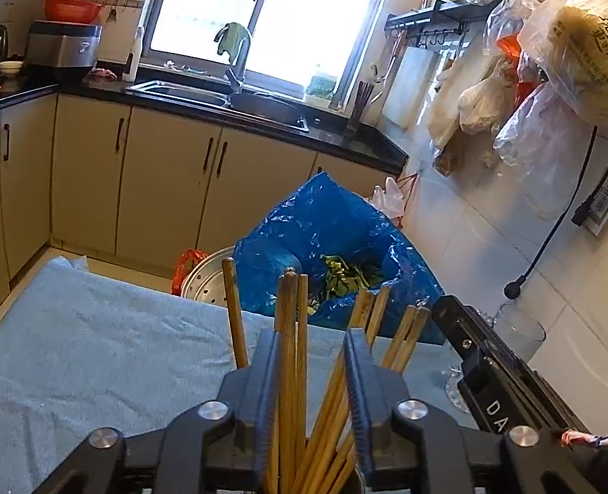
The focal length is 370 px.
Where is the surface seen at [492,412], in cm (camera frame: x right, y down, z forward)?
(7.2, 6.3, 11.7)

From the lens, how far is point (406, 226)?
124.0cm

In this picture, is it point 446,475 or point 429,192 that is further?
point 429,192

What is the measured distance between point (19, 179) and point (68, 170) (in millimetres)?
260

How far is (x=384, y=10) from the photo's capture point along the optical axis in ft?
5.033

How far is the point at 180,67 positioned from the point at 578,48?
5.926 feet

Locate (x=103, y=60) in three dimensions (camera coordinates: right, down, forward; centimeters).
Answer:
(-104.5, -95.8, 151.0)

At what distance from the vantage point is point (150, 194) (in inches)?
53.76

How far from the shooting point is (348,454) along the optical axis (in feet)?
0.753

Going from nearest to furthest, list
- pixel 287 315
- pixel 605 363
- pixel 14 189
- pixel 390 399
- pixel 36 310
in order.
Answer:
pixel 390 399 < pixel 287 315 < pixel 36 310 < pixel 605 363 < pixel 14 189

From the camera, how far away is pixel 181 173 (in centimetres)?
133.5

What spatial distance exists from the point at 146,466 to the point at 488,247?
2.853 feet

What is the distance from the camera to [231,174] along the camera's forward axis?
4.443 feet

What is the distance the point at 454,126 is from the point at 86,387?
96.0 cm

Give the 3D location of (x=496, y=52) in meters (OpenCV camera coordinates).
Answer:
(0.444, -0.454, 0.679)

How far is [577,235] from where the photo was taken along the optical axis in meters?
0.529

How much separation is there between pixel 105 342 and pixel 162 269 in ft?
4.039

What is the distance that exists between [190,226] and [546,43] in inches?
53.04

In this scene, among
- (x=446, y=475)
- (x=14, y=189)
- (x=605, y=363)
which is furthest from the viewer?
(x=14, y=189)

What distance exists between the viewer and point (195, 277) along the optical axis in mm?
819

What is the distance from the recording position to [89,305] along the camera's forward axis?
395mm

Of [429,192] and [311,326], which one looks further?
[429,192]

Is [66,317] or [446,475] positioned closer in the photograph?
[446,475]
